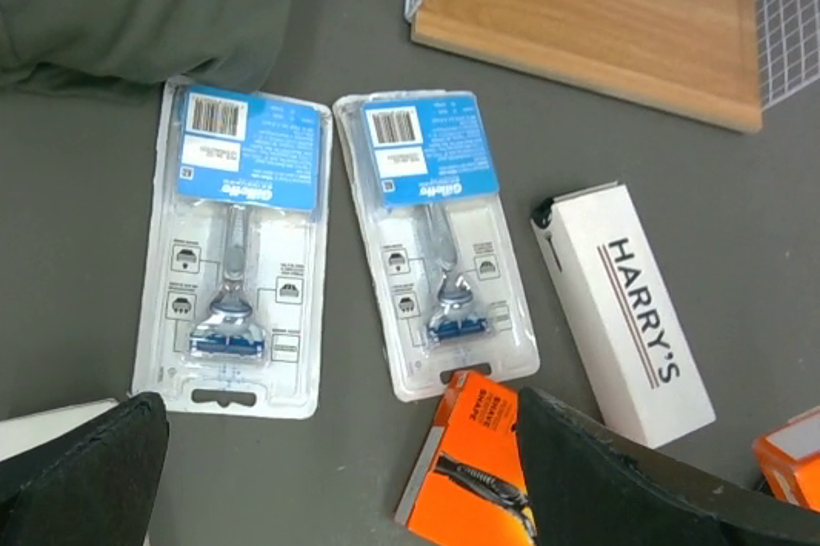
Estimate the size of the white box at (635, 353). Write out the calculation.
Real size ≈ 16.7 cm
Opposite edges: (574, 193), (669, 441)
Apparent size = √((669 − 574)² + (441 − 193)²) = 266 px
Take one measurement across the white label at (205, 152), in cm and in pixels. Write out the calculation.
Real size ≈ 3.1 cm
Opposite edges: (184, 149), (238, 157)
Apparent size = √((238 − 184)² + (157 − 149)²) = 55 px
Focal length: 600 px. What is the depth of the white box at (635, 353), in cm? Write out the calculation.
Distance from the camera = focal length × real size ÷ apparent size = 600 × 16.7 ÷ 266 = 37.7 cm
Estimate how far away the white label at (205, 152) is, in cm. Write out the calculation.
Distance from the camera = focal length × real size ÷ apparent size = 600 × 3.1 ÷ 55 = 33.8 cm
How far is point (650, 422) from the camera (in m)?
0.37
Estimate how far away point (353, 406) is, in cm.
35.9
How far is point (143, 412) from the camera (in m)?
0.13
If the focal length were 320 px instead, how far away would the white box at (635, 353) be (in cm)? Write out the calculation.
Distance from the camera = focal length × real size ÷ apparent size = 320 × 16.7 ÷ 266 = 20.1 cm
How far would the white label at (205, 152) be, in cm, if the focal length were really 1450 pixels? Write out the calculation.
Distance from the camera = focal length × real size ÷ apparent size = 1450 × 3.1 ÷ 55 = 81.7 cm
